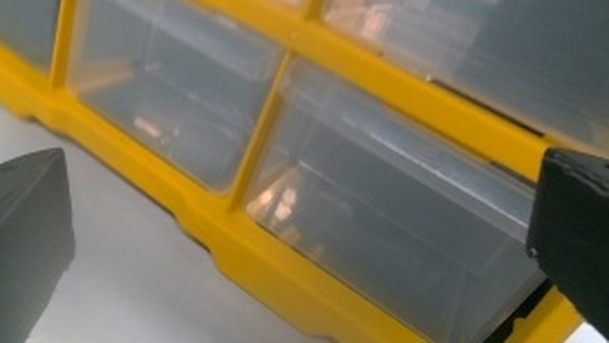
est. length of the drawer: 11.0 cm.
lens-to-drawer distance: 18.7 cm.
